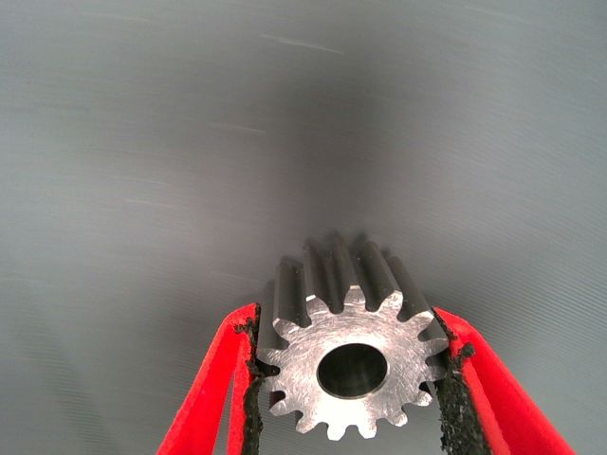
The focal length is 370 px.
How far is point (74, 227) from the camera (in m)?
0.09
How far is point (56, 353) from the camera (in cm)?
10.5
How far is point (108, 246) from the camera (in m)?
0.09
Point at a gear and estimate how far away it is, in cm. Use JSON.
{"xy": [353, 336], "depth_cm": 7.7}
